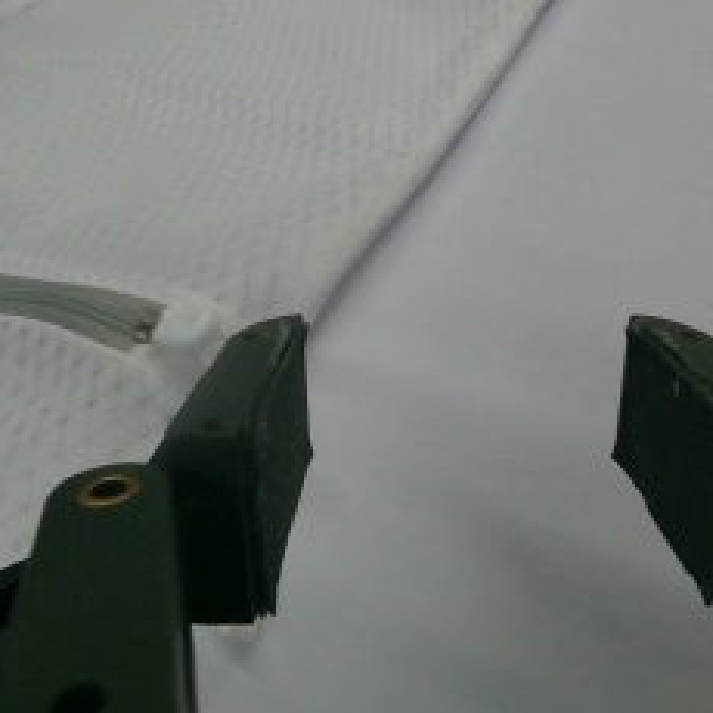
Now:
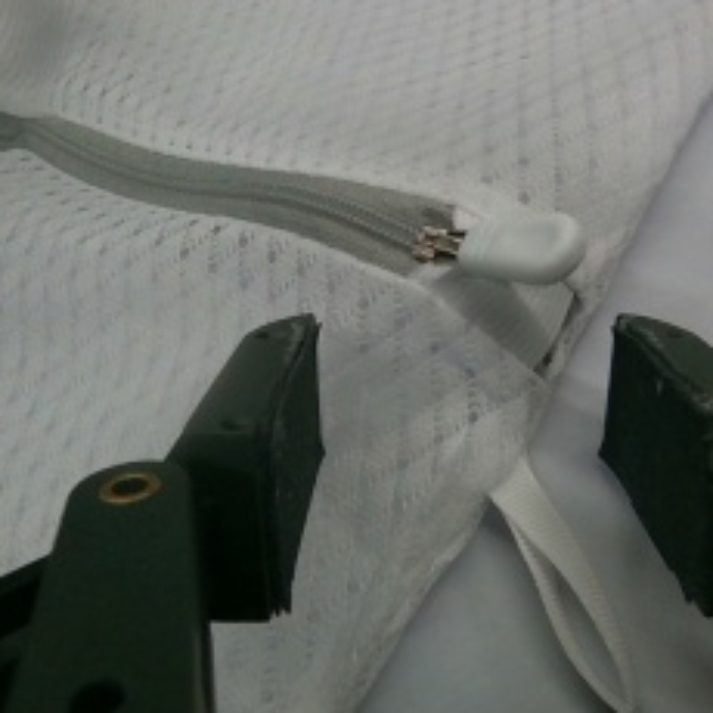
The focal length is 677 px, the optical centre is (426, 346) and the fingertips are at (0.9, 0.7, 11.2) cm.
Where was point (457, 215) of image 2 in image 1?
[165, 311]
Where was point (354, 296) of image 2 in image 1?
[91, 367]
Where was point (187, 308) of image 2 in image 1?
out of view
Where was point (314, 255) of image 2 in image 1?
[69, 340]
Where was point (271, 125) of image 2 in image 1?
[67, 247]
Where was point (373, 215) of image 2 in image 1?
[110, 313]
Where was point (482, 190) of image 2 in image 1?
[188, 294]
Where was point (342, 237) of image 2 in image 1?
[89, 328]
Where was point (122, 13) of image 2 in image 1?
out of view
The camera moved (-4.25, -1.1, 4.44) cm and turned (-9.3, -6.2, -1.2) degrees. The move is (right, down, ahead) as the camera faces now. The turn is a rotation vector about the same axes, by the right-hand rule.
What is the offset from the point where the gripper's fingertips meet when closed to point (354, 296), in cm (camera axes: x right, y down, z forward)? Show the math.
Match in image 1: (91, 367)
Lens distortion: small
With the camera's turn undone = (91, 367) rotated by (9.3, 6.2, 1.2) degrees = (176, 252)
Disparity in x = 176 - 354 = -178 px
Pixels from centre = 176 - 426 = -250 px
Depth = (focal length × move right - pixels from centre × move ahead) / disparity = (677 × (-4.25) - (-250) × 4.44) / (-178) = (-2877.25 - (-1110)) / (-178) = -1767.25 / (-178) = 9.9 cm
Right of the camera = (x - centre x) × depth / focal length = (354 - 426) × 9.9 / 677 = -1.1 cm
Down from the camera = (y - centre y) × depth / focal length = (296 - 346) × 9.9 / 677 = -0.7 cm
Offset = (right, down, depth) - fingertips = (-1.1, -0.7, 9.9) - (0.9, 0.7, 11.2) = (-2.0, -1.4, -1.3) cm
Is that point where the fingertips would close? maybe
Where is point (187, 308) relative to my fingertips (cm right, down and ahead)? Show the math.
Match in image 1: out of view, so can't triangulate
Depth ≈ 12.8 cm
Right of the camera = (x - centre x) × depth / focal length = (187 - 426) × 12.8 / 677 = -4.5 cm
Down from the camera = (y - centre y) × depth / focal length = (308 - 346) × 12.8 / 677 = -0.7 cm
Offset = (right, down, depth) - fingertips = (-4.5, -0.7, 12.8) - (0.9, 0.7, 11.2) = (-5.4, -1.4, 1.6) cm
Is that point where the fingertips would close? no
